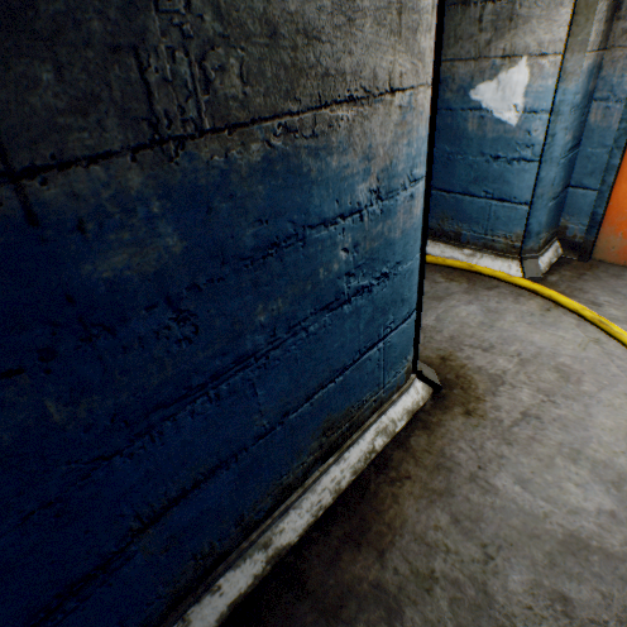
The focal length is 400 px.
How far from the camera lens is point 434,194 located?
3699 millimetres

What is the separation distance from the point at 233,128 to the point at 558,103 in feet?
9.15

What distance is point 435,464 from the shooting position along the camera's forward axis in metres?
1.97

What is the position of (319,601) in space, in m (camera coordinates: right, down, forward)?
(0.02, 1.10, 1.51)

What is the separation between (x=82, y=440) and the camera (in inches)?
37.2

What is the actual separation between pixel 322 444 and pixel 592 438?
141 centimetres

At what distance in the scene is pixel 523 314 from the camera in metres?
2.99

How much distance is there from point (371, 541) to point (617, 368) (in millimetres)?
1892

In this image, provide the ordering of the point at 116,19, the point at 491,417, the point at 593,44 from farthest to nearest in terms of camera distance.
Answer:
the point at 593,44 > the point at 491,417 > the point at 116,19

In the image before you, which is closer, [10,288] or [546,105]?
[10,288]

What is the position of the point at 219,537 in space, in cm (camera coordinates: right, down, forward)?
(-34, 81, 144)

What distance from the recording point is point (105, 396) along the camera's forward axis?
95cm

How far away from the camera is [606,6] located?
8.64 ft

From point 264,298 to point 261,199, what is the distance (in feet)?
0.96

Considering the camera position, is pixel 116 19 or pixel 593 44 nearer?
pixel 116 19

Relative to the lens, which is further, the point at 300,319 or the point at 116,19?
the point at 300,319

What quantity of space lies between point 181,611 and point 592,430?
2073 mm

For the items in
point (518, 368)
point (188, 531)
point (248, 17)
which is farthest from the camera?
point (518, 368)

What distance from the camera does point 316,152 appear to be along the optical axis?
3.91ft

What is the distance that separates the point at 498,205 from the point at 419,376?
1872 mm

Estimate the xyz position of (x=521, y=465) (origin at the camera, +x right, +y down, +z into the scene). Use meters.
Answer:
(1.02, 0.74, 1.92)

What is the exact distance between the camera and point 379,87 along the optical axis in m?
1.30

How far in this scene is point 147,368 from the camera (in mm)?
1010
